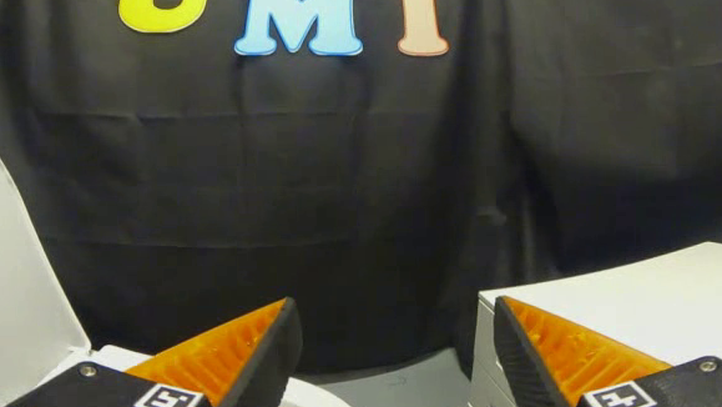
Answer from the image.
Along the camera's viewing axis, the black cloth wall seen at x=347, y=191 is 114.7 centimetres out.
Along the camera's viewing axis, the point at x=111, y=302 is 100.0 centimetres out.
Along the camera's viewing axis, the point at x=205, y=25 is 98.0 centimetres out.
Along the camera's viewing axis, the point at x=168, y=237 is 102.8 centimetres out.
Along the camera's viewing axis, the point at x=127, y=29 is 91.9 centimetres out.
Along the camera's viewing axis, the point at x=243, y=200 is 107.2 centimetres out.
